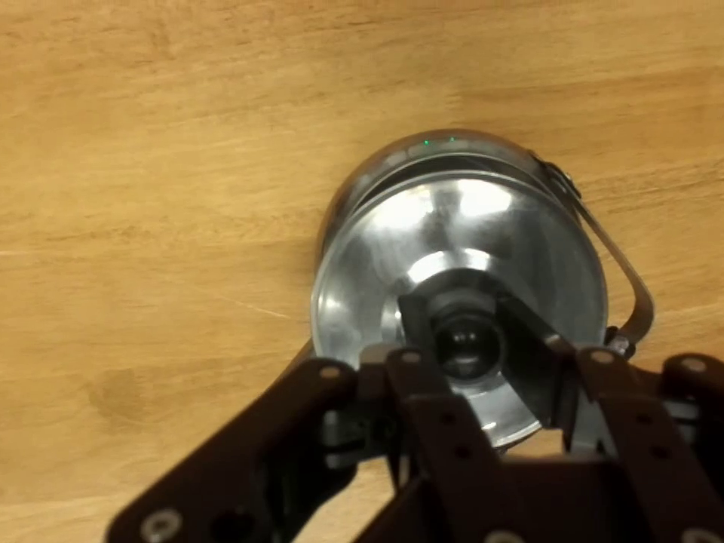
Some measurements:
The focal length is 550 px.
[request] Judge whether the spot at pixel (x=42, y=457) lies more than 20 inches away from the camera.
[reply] no
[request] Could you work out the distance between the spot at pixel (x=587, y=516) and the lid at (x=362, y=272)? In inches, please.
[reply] approximately 4.1 inches
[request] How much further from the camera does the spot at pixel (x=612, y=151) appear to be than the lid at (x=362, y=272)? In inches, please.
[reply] approximately 3.7 inches
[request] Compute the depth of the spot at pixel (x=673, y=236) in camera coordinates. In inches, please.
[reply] approximately 10.9 inches
